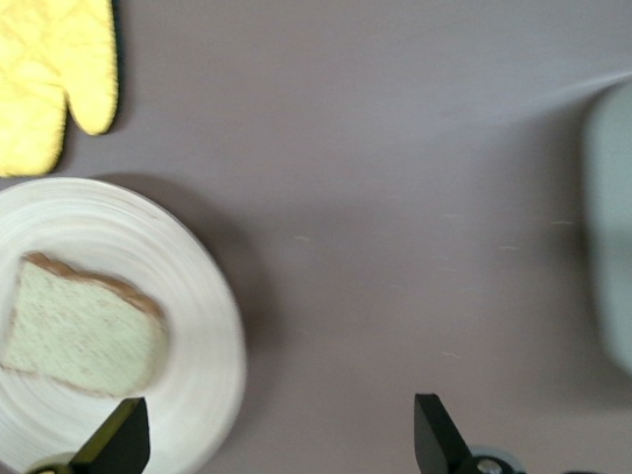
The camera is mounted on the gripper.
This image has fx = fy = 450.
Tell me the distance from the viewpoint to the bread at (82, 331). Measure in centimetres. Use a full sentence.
From the viewpoint of this photo, the bread at (82, 331) is 39.5 centimetres away.
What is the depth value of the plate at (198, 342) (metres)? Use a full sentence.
The plate at (198, 342) is at a depth of 0.391 metres.
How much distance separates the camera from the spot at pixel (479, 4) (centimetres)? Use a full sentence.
From the viewpoint of this photo, the spot at pixel (479, 4) is 35.0 centimetres away.
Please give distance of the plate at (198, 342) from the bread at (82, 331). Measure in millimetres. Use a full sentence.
Between the plate at (198, 342) and the bread at (82, 331), the distance is 105 millimetres.
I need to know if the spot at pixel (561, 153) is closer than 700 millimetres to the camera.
Yes
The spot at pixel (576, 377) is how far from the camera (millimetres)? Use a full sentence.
From the viewpoint of this photo, the spot at pixel (576, 377) is 377 millimetres away.
